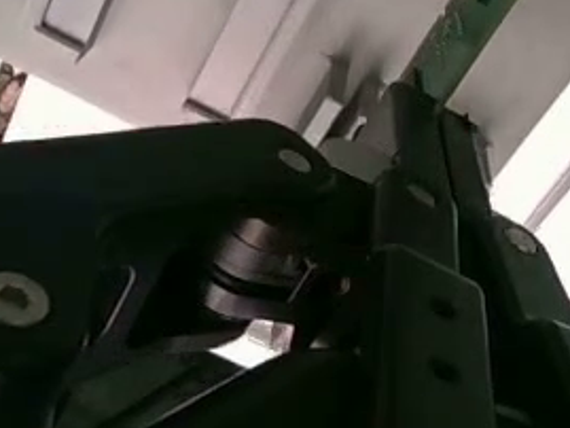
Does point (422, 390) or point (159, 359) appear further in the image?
point (159, 359)

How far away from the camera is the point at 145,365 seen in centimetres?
10.5

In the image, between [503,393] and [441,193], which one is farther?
[441,193]

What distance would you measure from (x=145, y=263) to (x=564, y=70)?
16.1 centimetres

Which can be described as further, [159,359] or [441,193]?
[441,193]

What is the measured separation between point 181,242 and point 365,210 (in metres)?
0.03

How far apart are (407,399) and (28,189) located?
0.04m

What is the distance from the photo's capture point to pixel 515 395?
0.10 m

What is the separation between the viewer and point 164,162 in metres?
0.10

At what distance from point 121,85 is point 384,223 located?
14.9 cm

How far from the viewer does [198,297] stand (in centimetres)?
11.3

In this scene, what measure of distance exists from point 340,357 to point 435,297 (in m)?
0.01

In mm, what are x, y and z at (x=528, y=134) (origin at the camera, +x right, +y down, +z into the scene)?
(70, -23, 237)

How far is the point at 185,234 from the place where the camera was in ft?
0.34

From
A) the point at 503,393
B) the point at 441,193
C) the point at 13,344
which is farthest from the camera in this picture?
the point at 441,193

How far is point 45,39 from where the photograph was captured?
22.7 centimetres

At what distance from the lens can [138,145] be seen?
10.5 centimetres

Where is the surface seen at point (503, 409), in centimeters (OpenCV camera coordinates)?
(2.6, 2.3, 9.8)

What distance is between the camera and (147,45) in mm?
236

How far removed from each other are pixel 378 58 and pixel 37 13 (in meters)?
0.09

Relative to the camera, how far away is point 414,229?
11.6 cm

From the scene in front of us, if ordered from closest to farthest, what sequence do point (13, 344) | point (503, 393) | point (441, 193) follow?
point (13, 344) → point (503, 393) → point (441, 193)

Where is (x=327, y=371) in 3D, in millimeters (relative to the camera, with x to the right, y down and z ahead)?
(5, 16, 88)
